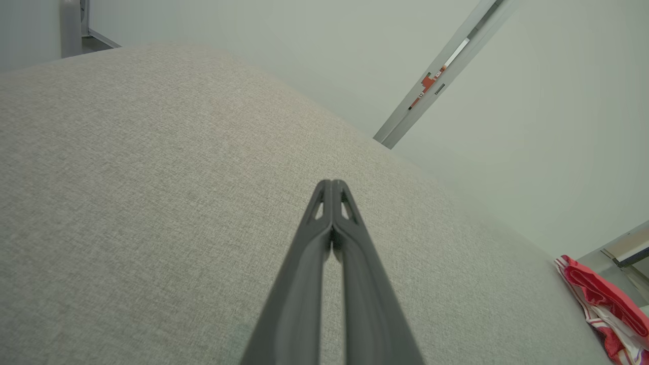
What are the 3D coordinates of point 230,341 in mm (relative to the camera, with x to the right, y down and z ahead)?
(-60, 105, 149)

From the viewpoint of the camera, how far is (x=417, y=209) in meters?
0.35

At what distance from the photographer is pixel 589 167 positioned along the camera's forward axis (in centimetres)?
77.0

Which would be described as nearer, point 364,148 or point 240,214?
point 240,214

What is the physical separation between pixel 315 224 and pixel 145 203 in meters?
0.16

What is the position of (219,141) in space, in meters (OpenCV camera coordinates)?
(-0.111, -0.034, 0.253)

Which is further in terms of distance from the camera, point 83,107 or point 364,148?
point 364,148

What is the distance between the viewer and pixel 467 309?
0.867 feet

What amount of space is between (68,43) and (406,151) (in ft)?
3.20

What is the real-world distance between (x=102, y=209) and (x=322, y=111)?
0.34 metres

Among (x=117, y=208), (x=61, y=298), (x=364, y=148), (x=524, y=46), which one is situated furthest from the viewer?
(x=524, y=46)

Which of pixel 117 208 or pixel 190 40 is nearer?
pixel 117 208

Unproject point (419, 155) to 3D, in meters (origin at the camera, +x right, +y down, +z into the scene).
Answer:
(0.318, -0.062, 0.841)

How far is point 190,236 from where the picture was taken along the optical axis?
0.580ft

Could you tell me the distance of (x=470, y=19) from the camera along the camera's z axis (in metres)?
0.61

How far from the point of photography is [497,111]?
2.371ft

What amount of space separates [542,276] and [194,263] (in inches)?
22.68

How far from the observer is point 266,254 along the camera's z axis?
0.641ft

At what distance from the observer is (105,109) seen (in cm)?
21.5

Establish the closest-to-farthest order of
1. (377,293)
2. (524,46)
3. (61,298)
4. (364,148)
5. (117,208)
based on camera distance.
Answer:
(377,293), (61,298), (117,208), (364,148), (524,46)

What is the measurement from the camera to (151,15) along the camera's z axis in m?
0.72

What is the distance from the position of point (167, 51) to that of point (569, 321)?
0.75m

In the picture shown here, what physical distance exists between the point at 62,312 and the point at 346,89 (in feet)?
2.45
